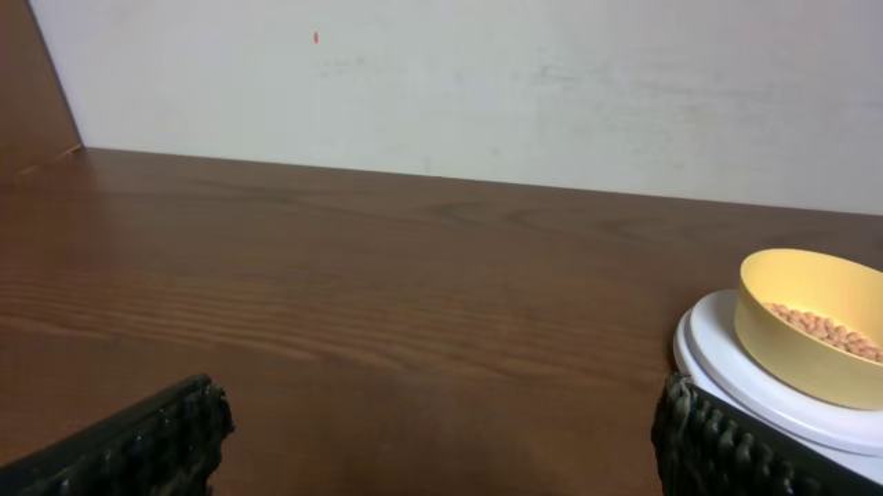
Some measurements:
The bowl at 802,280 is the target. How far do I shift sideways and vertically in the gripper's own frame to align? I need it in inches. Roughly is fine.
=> 10 inches right; 4 inches down
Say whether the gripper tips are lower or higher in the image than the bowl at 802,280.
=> Lower
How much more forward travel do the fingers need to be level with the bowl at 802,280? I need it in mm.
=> About 211 millimetres
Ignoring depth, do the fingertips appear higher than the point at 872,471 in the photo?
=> Yes
